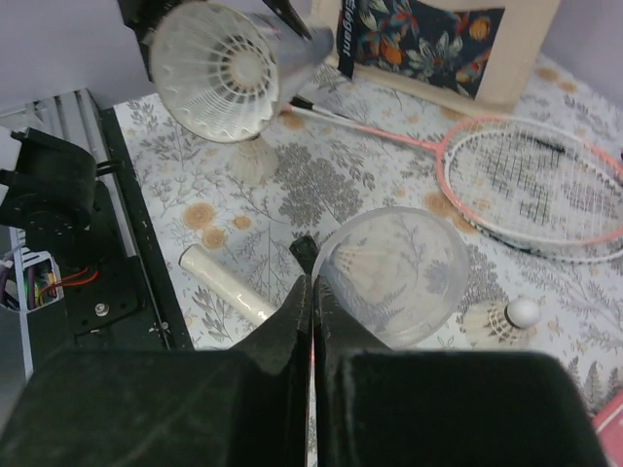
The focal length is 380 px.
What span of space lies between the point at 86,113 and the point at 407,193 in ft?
1.612

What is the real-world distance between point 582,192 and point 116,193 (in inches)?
23.95

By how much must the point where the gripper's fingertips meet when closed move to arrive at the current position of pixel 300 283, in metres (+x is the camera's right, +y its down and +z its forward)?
(-0.003, -0.003, -0.016)

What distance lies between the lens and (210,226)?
465 millimetres

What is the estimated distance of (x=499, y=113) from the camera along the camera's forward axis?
0.554m

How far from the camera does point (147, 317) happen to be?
40.2 centimetres

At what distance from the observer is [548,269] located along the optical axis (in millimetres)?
439

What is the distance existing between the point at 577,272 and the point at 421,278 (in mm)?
367

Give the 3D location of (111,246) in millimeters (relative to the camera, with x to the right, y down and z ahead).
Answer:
(-233, 10, 432)

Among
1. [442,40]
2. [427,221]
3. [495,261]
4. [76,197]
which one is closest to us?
[427,221]

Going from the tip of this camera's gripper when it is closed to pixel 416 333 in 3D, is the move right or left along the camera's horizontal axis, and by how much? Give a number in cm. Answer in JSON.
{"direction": "right", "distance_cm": 4.6}

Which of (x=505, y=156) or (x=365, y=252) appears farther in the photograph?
(x=505, y=156)

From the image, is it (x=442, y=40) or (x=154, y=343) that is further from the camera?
(x=442, y=40)

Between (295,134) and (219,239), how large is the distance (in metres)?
0.197

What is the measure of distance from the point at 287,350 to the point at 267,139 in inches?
19.59

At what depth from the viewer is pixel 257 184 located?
50.0 cm

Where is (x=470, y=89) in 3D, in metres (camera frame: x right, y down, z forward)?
(0.222, -0.211, 0.540)

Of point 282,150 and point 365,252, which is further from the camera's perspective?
point 282,150

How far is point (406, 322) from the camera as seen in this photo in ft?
0.563

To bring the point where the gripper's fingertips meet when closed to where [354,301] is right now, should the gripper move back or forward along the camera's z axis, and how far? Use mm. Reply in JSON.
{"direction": "forward", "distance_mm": 27}

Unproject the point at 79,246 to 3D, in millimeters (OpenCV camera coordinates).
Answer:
(-245, 9, 392)

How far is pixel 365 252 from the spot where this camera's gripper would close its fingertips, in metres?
0.035

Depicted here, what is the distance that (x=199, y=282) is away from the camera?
425 millimetres

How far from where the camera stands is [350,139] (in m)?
0.546

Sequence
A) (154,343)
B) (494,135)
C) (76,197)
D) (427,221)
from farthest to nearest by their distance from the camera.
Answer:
(494,135) > (154,343) > (76,197) > (427,221)

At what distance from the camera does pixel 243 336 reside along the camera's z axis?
0.394 meters

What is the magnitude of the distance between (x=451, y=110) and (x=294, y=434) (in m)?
0.605
